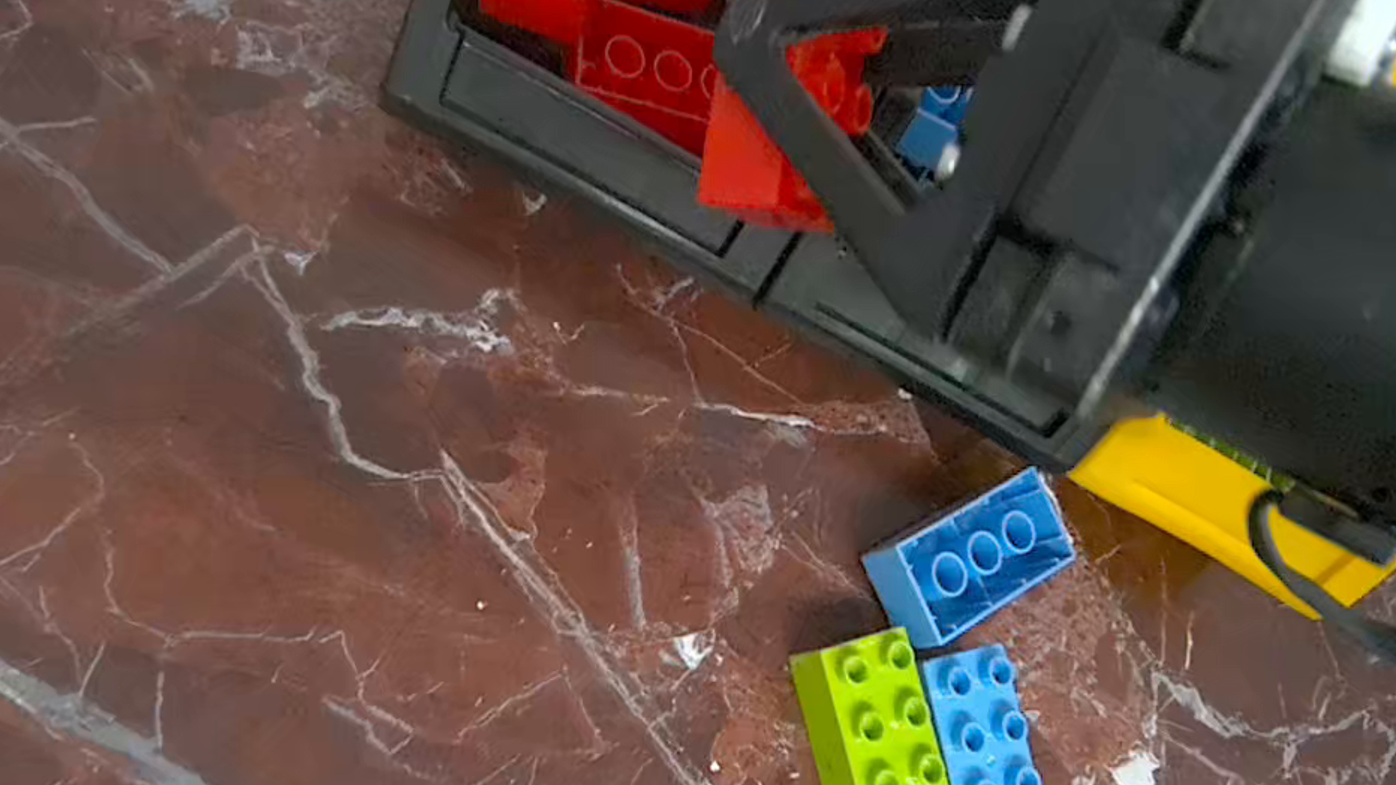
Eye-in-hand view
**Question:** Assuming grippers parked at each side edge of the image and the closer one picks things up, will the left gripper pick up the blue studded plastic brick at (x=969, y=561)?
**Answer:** No.

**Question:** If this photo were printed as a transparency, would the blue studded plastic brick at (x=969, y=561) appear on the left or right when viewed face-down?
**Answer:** Left.

